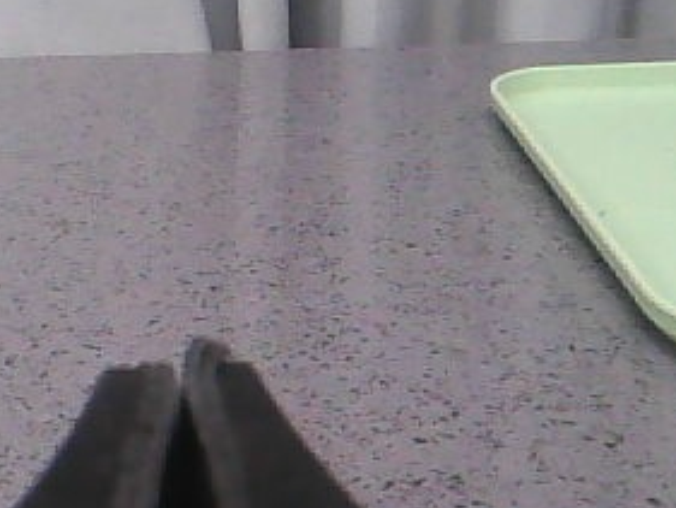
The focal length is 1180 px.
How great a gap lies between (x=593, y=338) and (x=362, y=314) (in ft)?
0.212

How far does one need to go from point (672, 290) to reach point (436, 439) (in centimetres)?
11.2

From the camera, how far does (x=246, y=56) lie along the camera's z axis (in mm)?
633

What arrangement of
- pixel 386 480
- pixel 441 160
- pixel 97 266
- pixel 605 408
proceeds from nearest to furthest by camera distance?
pixel 386 480
pixel 605 408
pixel 97 266
pixel 441 160

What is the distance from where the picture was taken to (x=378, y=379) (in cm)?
32.4

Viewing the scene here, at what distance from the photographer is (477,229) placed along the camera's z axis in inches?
16.47

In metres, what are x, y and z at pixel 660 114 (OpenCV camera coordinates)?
(0.137, -0.061, 0.531)

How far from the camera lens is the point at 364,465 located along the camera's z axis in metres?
0.287

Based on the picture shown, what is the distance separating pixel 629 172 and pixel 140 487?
0.398 m

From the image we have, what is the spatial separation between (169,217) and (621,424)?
0.184 meters

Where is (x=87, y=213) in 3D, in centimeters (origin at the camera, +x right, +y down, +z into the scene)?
(-9.2, -1.5, 43.0)

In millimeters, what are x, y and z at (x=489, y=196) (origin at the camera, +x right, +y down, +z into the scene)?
(55, -22, 447)

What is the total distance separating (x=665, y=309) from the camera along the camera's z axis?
0.333 m

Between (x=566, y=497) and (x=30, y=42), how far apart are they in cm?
45.5

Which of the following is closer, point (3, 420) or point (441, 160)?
point (3, 420)

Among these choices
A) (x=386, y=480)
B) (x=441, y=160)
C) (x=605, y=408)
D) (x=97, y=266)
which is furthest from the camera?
(x=441, y=160)

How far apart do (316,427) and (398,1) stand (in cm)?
40.9

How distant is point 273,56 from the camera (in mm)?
633

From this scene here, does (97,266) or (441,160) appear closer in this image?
(97,266)

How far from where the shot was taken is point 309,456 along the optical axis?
0.327ft

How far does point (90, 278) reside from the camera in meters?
0.378

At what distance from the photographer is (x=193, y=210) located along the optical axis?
0.433 m
